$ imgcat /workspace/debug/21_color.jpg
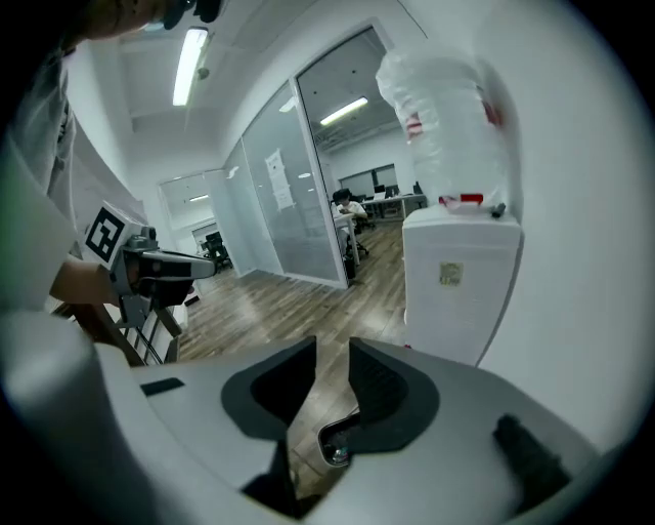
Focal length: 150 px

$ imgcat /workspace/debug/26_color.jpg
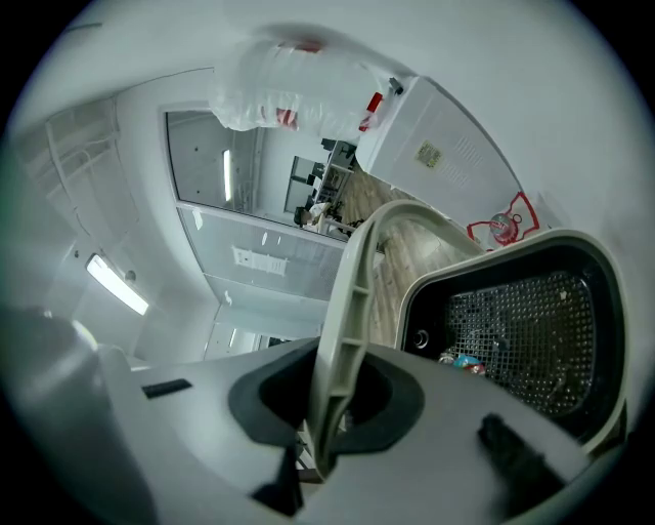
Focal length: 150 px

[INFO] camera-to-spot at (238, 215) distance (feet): 4.5
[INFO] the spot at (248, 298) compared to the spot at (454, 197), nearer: spot at (454, 197)
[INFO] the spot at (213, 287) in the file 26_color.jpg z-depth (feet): 8.1
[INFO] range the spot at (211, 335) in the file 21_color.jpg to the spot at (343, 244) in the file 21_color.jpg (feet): 6.7
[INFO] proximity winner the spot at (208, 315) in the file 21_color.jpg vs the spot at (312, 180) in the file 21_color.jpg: spot at (312, 180) in the file 21_color.jpg
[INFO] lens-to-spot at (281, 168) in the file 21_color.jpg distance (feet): 5.2
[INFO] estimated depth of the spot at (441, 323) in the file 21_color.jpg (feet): 1.3
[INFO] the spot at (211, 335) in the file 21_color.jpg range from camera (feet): 4.8
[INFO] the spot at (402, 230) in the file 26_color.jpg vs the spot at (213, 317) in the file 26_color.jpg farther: spot at (213, 317) in the file 26_color.jpg
